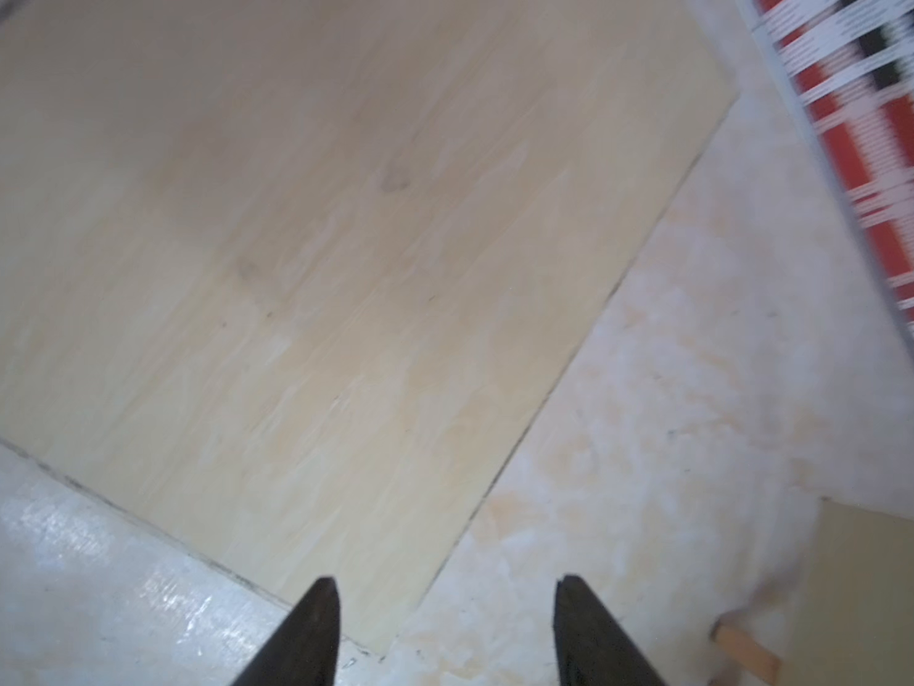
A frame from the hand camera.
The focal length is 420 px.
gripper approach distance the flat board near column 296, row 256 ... 5.9 inches
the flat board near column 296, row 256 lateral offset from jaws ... Left by 3.0 inches
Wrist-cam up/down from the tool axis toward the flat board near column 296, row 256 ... Up
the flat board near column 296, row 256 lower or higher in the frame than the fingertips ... Higher
